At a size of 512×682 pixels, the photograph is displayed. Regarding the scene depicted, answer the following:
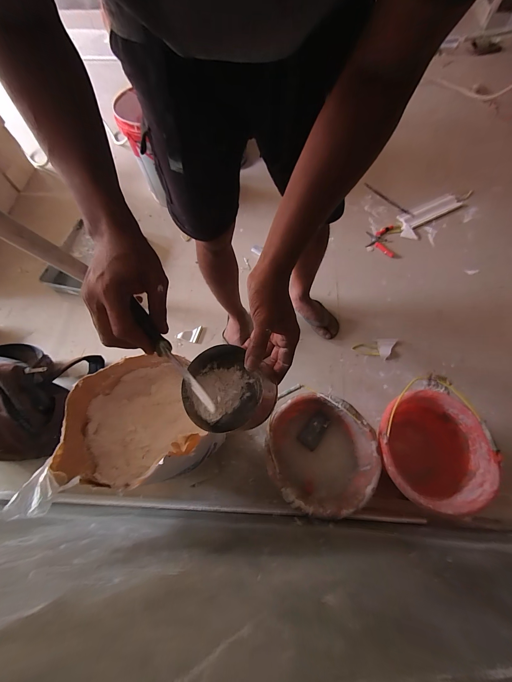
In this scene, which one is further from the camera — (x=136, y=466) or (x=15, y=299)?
(x=15, y=299)

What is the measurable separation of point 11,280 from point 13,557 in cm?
134.4

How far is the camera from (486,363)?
1.053m

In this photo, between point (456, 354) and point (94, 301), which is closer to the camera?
point (94, 301)

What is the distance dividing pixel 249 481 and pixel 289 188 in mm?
795

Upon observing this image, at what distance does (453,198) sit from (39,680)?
193.5 cm

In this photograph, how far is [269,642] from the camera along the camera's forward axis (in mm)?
200

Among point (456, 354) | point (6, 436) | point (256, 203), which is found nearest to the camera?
point (6, 436)

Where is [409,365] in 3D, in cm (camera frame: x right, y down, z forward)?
(55.0, 8.9, 97.4)

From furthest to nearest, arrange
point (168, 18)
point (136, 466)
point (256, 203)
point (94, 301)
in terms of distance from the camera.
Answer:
1. point (256, 203)
2. point (136, 466)
3. point (94, 301)
4. point (168, 18)

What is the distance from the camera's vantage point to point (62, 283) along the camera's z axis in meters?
1.151

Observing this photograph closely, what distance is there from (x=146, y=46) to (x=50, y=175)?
1.658 metres

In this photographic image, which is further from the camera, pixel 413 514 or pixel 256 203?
pixel 256 203

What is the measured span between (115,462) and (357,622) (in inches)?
17.01

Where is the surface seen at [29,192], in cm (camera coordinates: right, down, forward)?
(-119.5, -78.4, 143.2)

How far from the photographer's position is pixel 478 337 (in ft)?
3.598

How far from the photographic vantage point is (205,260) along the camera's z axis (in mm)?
725

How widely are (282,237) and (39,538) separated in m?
0.557

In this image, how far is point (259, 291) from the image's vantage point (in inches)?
12.65

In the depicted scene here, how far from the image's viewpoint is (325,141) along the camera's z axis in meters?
0.304

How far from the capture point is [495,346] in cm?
106.6

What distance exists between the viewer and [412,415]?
87.3cm

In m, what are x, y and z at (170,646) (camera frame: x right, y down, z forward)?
(-0.060, 0.213, 0.190)
